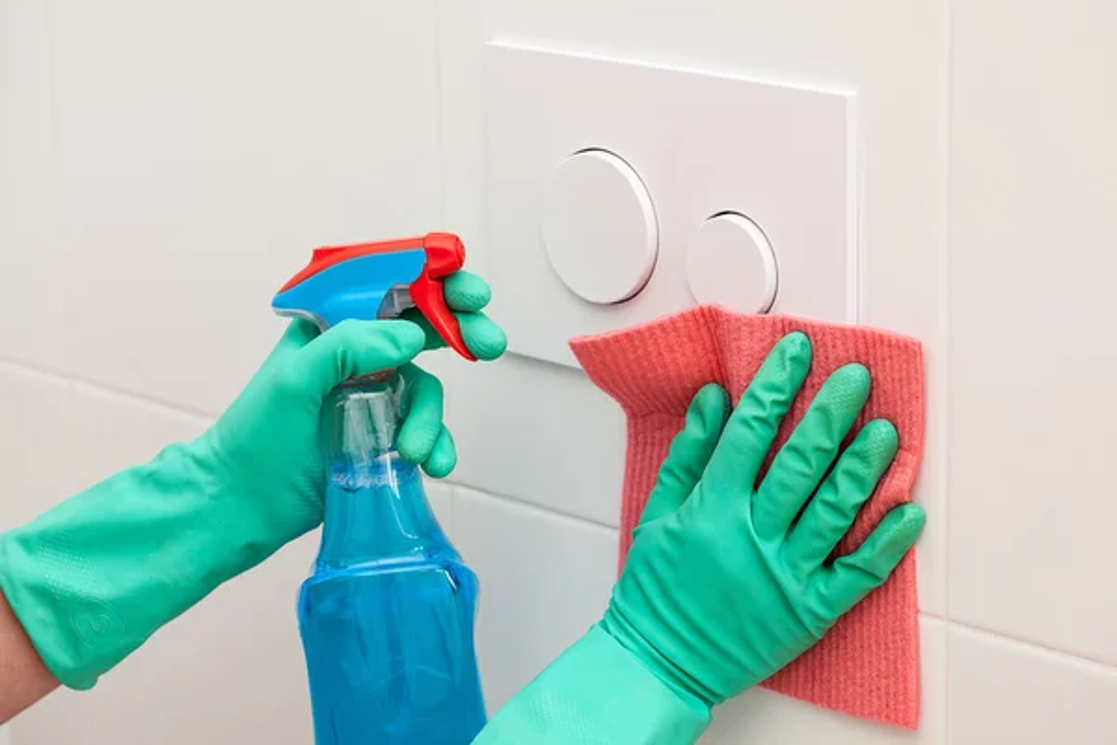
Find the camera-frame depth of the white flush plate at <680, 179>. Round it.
1.2 metres
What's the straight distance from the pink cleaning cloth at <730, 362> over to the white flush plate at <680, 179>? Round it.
0.1 metres
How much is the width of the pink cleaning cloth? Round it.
0.2 metres
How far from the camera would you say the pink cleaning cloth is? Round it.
1.2 metres
